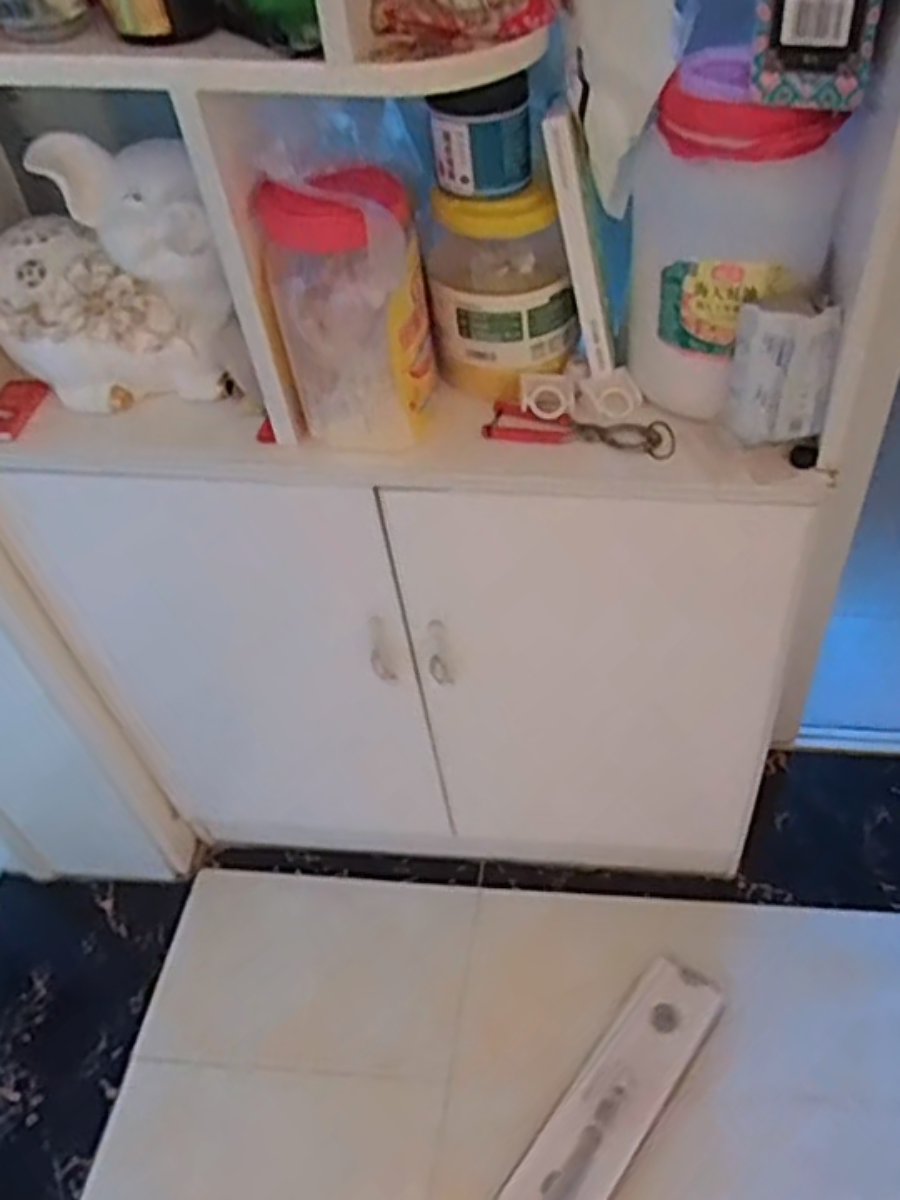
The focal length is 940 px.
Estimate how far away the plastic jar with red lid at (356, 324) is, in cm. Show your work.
Edges: (334, 166), (384, 451)
Actual size ≈ 24.6 cm
Apparent size = √((384 - 334)² + (451 - 166)²) = 289 px
Distance from the camera = focal length × actual size / apparent size = 940 × 24.6 / 289 = 80.0 cm
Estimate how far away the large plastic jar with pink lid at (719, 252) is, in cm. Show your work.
Edges: (759, 103), (680, 415)
Actual size ≈ 27.8 cm
Apparent size = √((759 - 680)² + (415 - 103)²) = 322 px
Distance from the camera = focal length × actual size / apparent size = 940 × 27.8 / 322 = 81.2 cm
